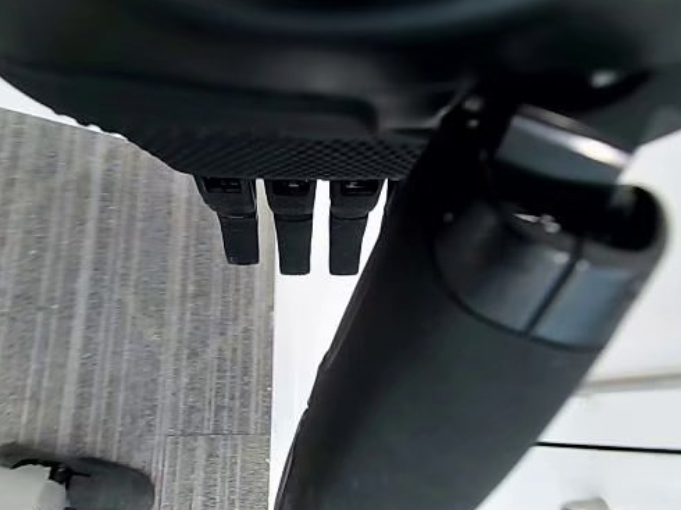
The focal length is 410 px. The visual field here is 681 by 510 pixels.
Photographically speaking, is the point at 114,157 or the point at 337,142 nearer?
the point at 337,142

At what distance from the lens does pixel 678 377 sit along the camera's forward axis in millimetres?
188

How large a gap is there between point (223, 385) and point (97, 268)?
0.241 metres

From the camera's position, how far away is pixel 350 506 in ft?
0.199

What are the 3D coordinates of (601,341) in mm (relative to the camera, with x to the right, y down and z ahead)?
(29, 10, 48)

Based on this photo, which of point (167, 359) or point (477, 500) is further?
point (167, 359)

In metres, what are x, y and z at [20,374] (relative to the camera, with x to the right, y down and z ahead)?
(-0.399, 0.148, 0.484)

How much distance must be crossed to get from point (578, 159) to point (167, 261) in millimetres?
631

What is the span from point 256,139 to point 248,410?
597 millimetres

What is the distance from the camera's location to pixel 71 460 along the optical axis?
0.476 m

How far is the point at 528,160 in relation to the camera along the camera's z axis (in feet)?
0.157

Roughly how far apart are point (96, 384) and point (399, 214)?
23.53 inches

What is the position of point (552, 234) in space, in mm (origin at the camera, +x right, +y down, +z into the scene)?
(21, -2, 43)

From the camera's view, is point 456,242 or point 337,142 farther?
point 337,142

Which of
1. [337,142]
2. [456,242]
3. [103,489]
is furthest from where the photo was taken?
[103,489]

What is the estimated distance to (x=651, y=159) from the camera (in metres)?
0.220

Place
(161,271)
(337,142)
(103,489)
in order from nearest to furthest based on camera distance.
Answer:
1. (337,142)
2. (103,489)
3. (161,271)

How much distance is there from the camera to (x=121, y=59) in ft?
0.165

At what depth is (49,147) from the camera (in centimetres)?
58.6

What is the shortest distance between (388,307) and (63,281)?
2.025 feet

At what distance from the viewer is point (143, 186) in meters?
0.631

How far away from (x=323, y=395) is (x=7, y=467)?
59.7 centimetres

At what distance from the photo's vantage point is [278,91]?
0.054 meters
